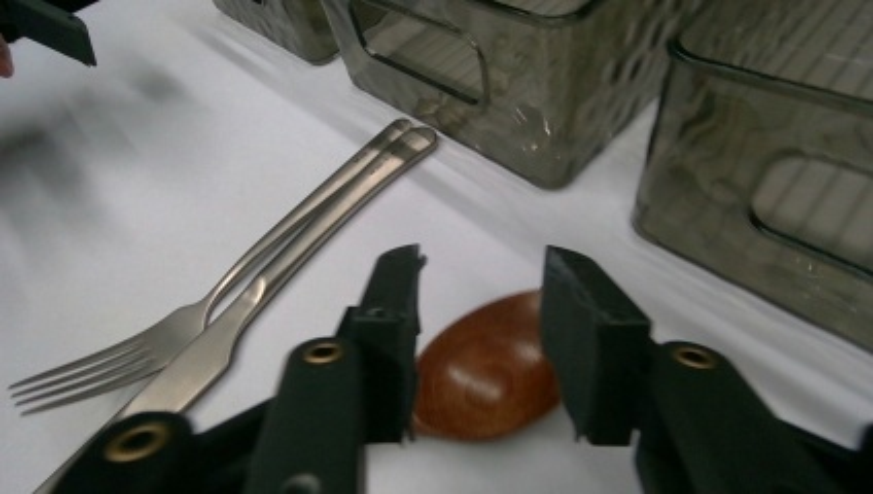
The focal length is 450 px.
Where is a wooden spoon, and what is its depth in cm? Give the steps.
Pixel: (484, 375)
Edge pixels: (467, 313), (493, 440)
Size in pixels = √((493 − 467)² + (440 − 313)²) = 130 px
Physical size ≈ 4.0 cm
Depth = focal length × physical size ÷ size in pixels = 450 × 4.0 ÷ 130 = 13.8 cm
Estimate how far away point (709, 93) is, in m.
0.12
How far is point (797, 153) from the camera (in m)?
0.11
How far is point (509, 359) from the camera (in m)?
0.14
